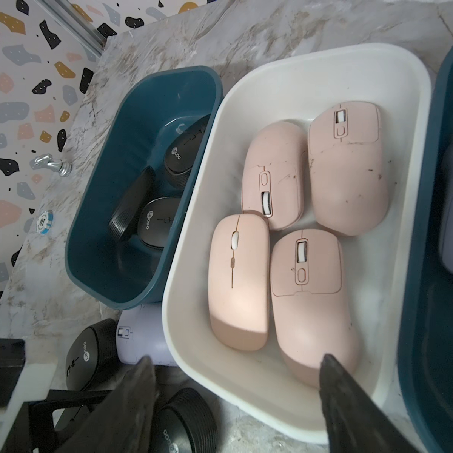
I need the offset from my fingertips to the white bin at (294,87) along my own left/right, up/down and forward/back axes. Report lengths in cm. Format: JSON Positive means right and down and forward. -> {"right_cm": 5.0, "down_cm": -9.0, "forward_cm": 19.6}
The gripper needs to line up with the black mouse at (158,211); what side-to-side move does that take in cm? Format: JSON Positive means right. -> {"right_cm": -9.1}
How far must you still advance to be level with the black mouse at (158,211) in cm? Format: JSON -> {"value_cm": 20.0}
